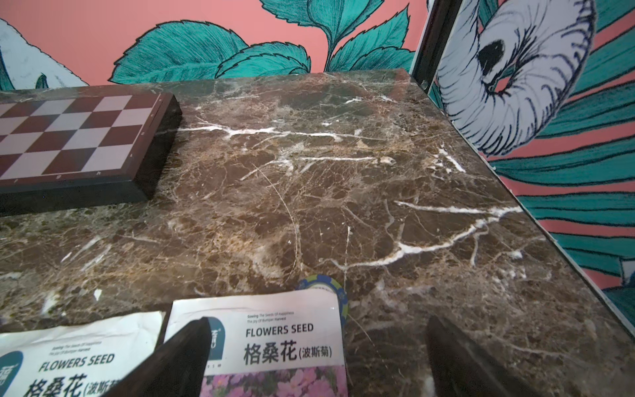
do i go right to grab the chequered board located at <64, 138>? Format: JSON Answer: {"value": false}
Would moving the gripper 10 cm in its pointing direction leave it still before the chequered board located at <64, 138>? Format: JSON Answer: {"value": true}
